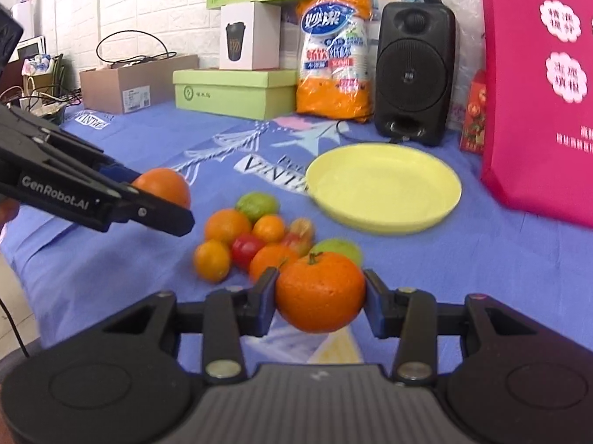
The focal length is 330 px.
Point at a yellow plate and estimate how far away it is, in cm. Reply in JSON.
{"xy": [372, 187], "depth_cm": 39.0}
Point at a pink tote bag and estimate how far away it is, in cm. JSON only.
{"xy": [576, 68], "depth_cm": 31.2}
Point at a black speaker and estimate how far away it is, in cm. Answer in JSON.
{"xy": [415, 66], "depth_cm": 45.8}
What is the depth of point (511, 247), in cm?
29.2
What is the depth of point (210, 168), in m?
0.424
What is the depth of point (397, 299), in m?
0.099
